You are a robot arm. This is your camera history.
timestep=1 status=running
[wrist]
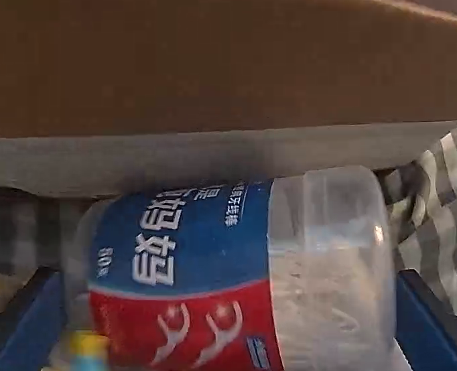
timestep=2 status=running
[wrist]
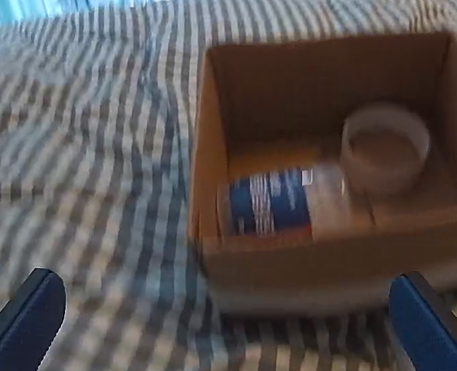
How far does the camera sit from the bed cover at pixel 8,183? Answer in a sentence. The camera is 29.1 centimetres from the bed cover at pixel 8,183.
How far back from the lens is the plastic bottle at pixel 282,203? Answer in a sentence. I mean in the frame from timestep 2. It's about 26.6 centimetres away.
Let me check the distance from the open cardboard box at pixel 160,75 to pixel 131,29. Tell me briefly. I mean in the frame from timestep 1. 1.5 centimetres or so.
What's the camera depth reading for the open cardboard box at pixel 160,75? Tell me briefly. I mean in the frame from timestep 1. Close to 8.4 centimetres.
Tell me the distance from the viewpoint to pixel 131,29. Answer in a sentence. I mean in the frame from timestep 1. It's about 7.0 centimetres away.
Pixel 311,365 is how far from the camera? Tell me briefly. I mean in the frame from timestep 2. About 22.1 centimetres from the camera.
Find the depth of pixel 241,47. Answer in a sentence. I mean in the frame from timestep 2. It's roughly 31.6 centimetres from the lens.
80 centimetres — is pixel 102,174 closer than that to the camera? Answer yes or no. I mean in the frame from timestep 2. yes
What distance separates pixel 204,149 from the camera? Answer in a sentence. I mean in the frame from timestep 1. Pixel 204,149 sits about 11.9 centimetres away.
